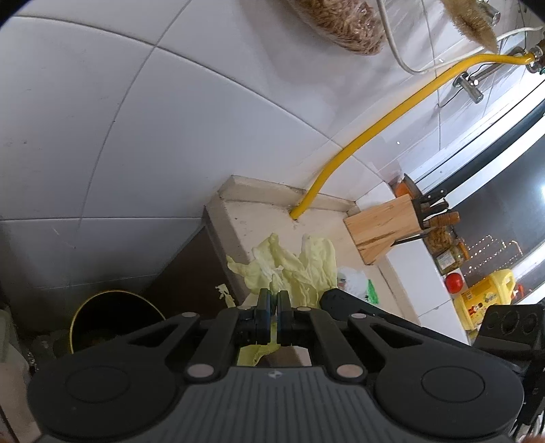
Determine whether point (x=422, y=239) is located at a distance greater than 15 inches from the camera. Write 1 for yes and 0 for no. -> 1
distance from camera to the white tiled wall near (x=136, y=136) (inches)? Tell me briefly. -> Approximately 9.0 inches.
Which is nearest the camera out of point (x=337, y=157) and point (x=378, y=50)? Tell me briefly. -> That's point (x=378, y=50).
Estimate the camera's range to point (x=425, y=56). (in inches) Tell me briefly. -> Somewhere near 10.8 inches.
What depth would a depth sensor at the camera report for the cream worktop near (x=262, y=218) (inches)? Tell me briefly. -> Its depth is about 17.7 inches.
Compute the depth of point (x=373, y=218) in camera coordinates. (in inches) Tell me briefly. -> That's 27.8 inches.
